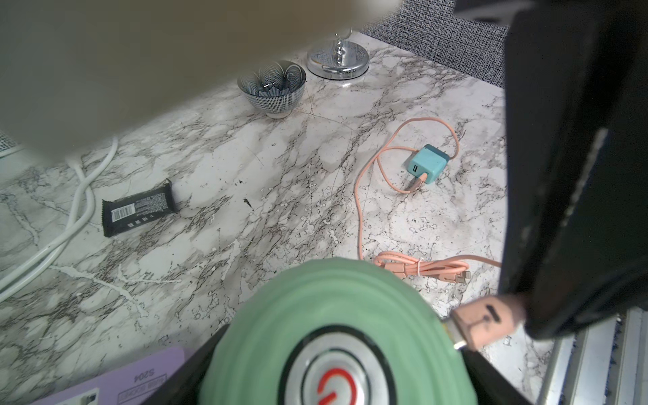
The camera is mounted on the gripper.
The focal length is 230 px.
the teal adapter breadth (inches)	1.7
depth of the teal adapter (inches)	12.4
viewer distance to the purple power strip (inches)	6.7
